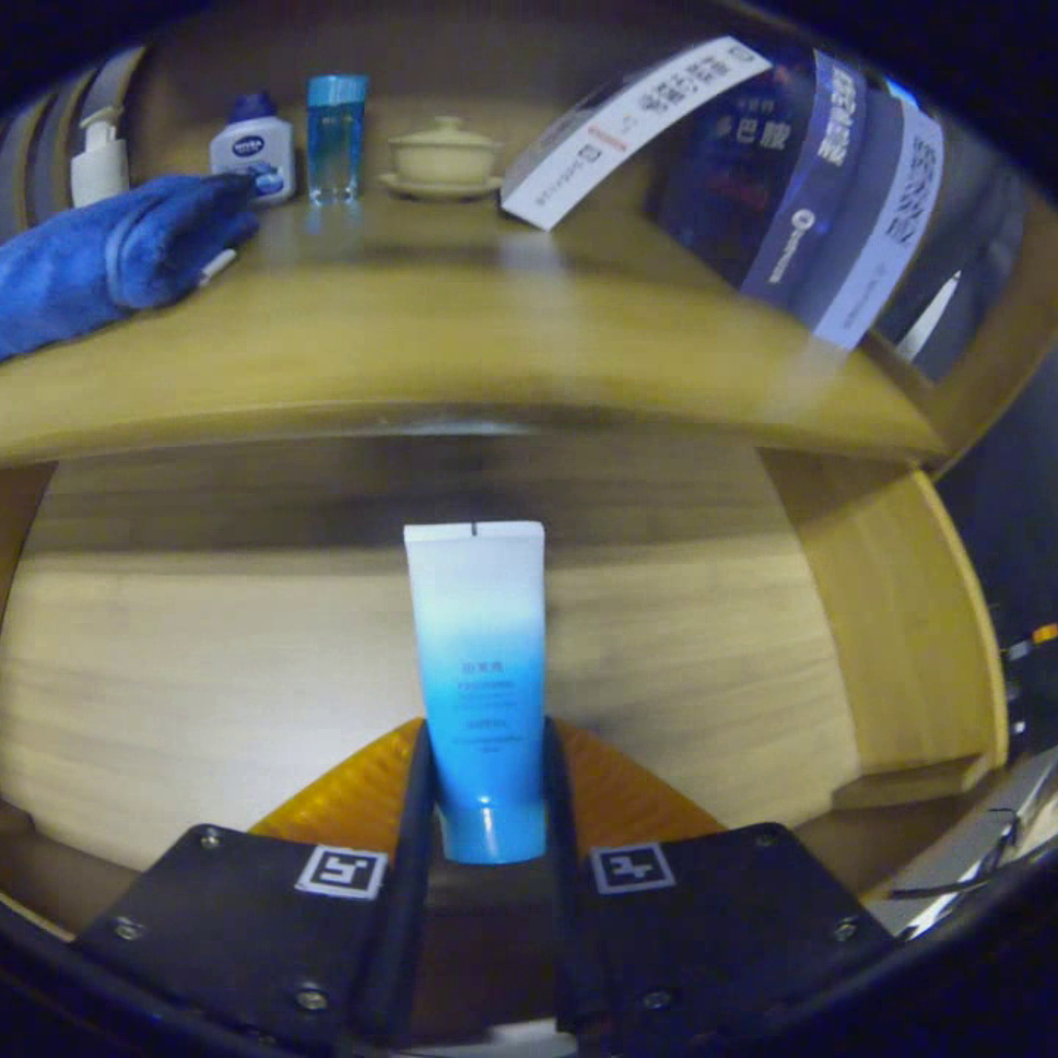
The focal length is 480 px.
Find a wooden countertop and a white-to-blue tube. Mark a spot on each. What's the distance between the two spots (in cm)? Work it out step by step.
Wooden countertop: at (453, 351), depth ≈ 12.8 cm
White-to-blue tube: at (476, 676), depth ≈ 11.7 cm
Gap in the image plane ≈ 10.2 cm
Depth gap = 12.8 - 11.7 = 1.1 cm
Straight-line distance = √(gap in the image plane² + depth gap²) = √(10.2² + 1.1²) = 10.3 cm
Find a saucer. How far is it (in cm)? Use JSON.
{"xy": [444, 191], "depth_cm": 22.3}
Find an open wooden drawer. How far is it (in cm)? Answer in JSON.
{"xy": [159, 691], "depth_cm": 17.1}
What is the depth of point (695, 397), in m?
0.132
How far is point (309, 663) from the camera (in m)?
0.191
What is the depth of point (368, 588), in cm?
21.1
